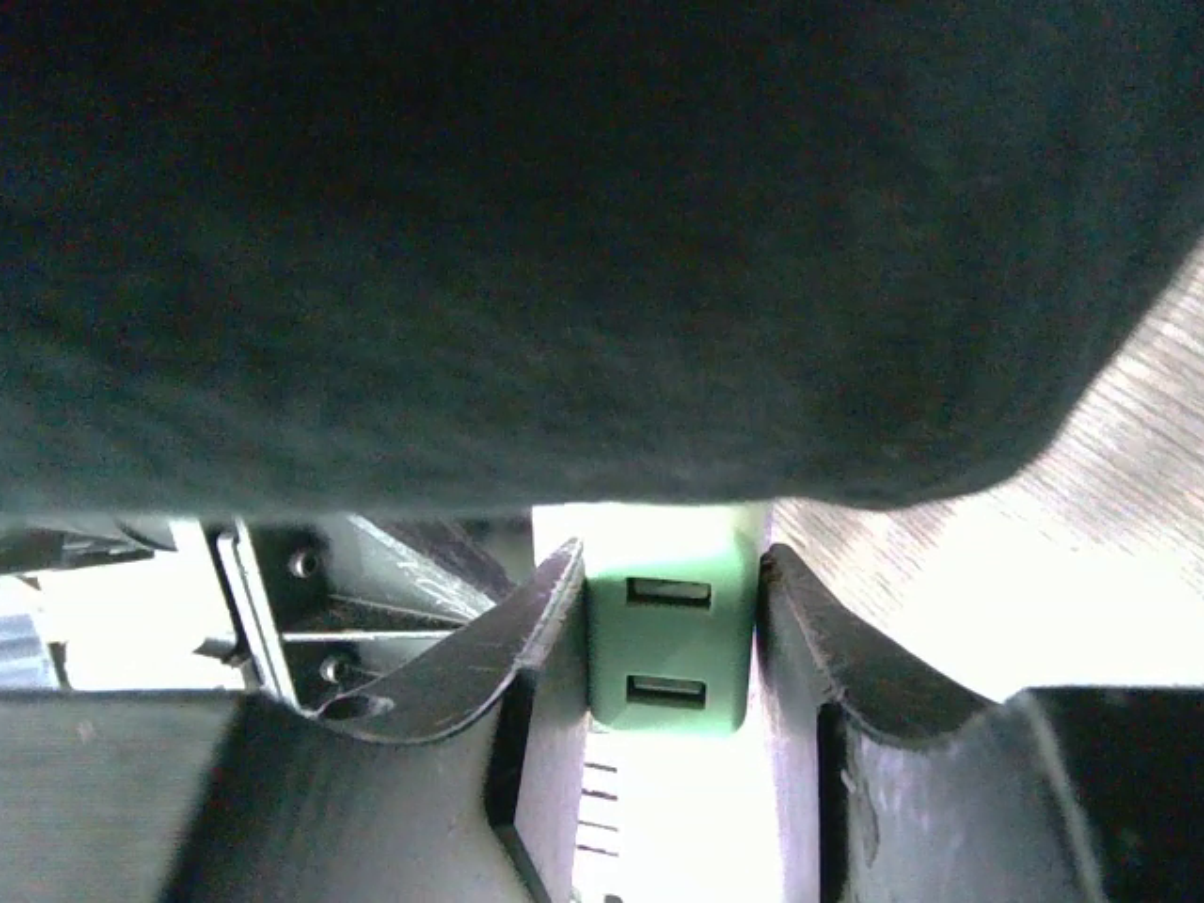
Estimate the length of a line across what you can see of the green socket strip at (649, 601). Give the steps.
Actual size ≈ 3.5 cm
Endpoints: (649, 506), (649, 730)
Apparent size = 730 - 506 = 224 px
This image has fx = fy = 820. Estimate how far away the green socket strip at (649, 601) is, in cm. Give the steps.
Depth = focal length × actual size / apparent size = 820 × 3.5 / 224 = 12.8 cm
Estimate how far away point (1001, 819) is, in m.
0.03
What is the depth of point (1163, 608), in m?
0.19
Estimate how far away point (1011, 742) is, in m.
0.03
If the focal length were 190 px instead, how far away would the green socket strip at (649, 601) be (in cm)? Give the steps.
Depth = focal length × actual size / apparent size = 190 × 3.5 / 224 = 3.0 cm
